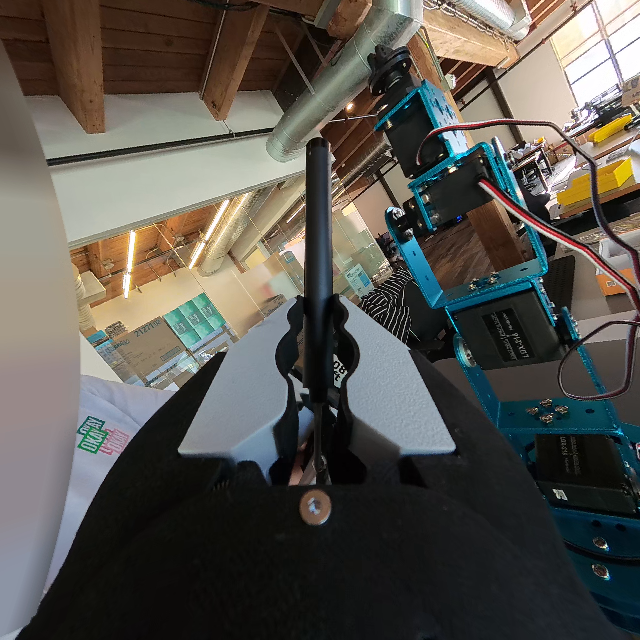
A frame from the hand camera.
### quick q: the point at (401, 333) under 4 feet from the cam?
nope

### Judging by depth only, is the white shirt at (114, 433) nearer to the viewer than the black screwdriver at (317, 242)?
nope

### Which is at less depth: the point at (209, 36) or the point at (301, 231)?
the point at (209, 36)

